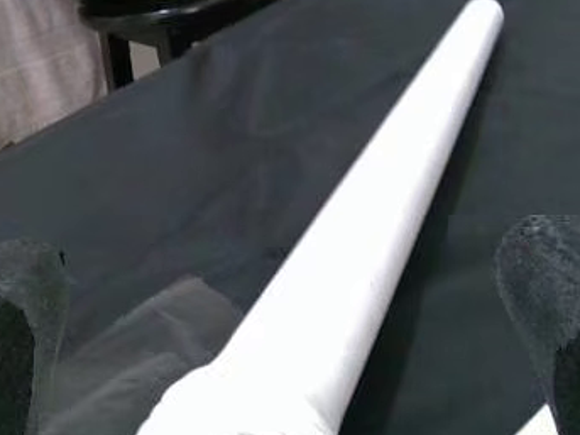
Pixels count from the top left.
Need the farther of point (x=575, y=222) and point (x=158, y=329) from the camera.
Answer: The more distant is point (x=158, y=329).
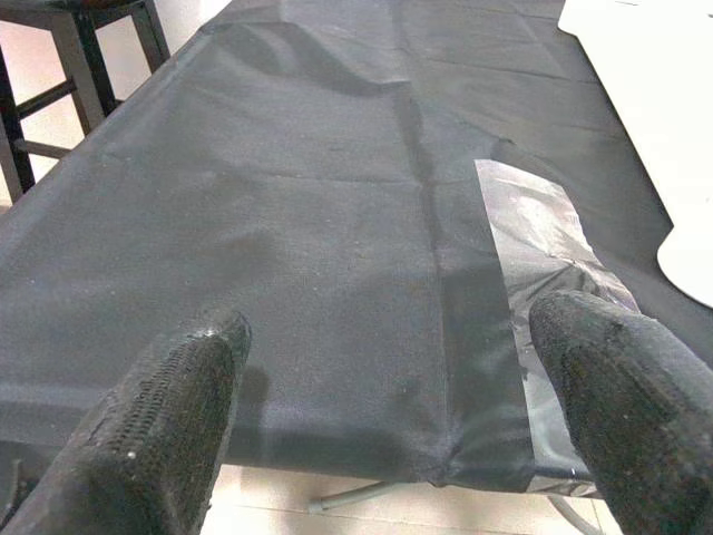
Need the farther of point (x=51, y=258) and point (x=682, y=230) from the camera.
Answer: The more distant is point (x=682, y=230).
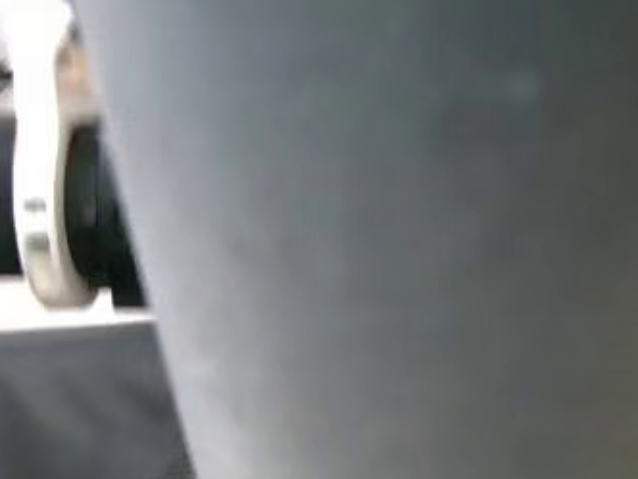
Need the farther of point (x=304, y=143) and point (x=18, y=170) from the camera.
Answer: The more distant is point (x=18, y=170).
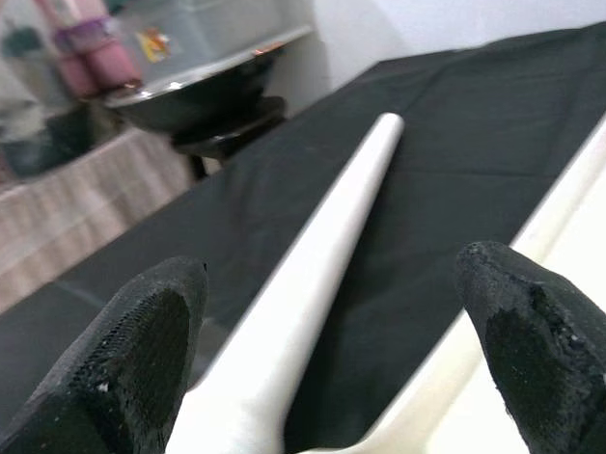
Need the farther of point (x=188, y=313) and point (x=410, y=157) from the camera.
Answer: The more distant is point (x=410, y=157).
